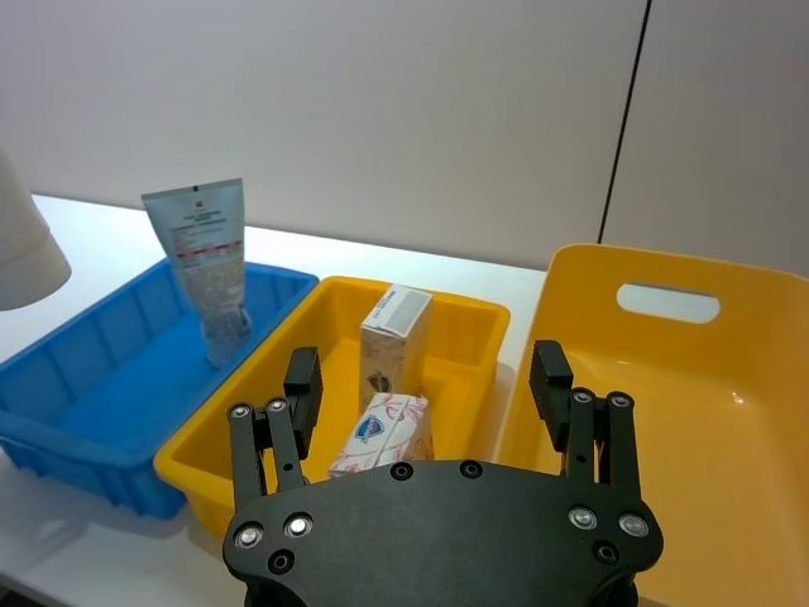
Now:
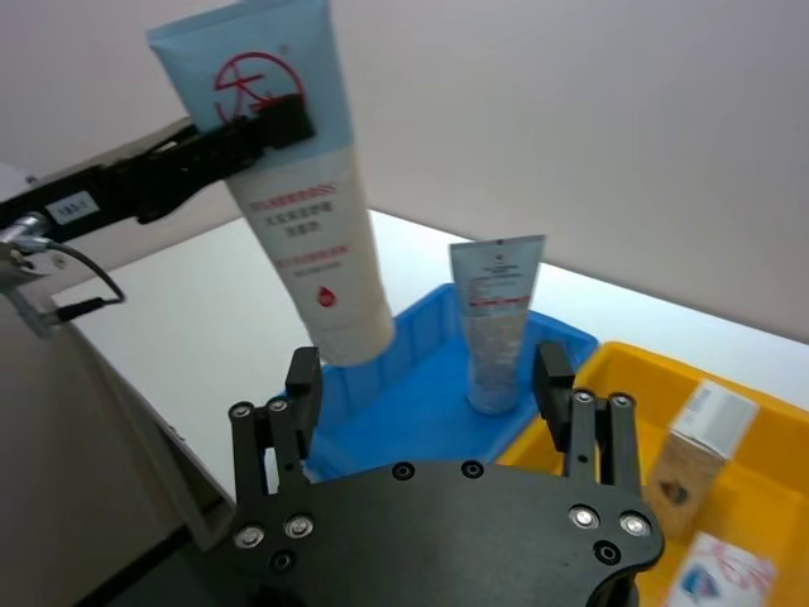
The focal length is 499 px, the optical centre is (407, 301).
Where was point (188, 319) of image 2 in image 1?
out of view
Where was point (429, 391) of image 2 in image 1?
[168, 361]
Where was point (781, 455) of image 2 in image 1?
[466, 342]
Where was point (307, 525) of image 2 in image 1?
on the gripper
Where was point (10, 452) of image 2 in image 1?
out of view
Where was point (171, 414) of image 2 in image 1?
out of view
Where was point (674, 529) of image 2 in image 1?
hidden
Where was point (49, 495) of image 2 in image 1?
out of view
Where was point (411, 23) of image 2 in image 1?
out of view
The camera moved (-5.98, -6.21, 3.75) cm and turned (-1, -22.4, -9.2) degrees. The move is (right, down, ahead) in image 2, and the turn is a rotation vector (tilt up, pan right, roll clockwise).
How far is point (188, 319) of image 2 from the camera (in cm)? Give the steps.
Match in image 1: out of view, so can't triangulate
Estimated depth ≈ 66.4 cm
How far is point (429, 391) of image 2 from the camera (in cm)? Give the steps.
Match in image 1: (168, 361)
Lens distortion: small
Corrected for the turn = (168, 361) rotated by (1, 22.4, 9.2) degrees = (374, 326)
Parallax in y = 326 − 391 = -65 px
Pixels from centre = 326 − 301 = 25 px
Depth = (focal length × move down − pixels from centre × move ahead) ÷ parallax = (499 × (-6.21) − 25 × 3.75) ÷ (-65) = (-3098.79 − 93.75) ÷ (-65) = -3192.54 ÷ (-65) = 49.1 cm
